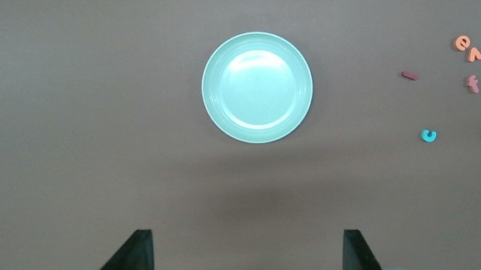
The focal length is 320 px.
(1) How wide should I open the fingers to get around the green plate? I need it in cm.
Solution: Roughly 20 cm.
(2) what depth is the green plate at
I need it in cm.
Solution: Looks like 59 cm.
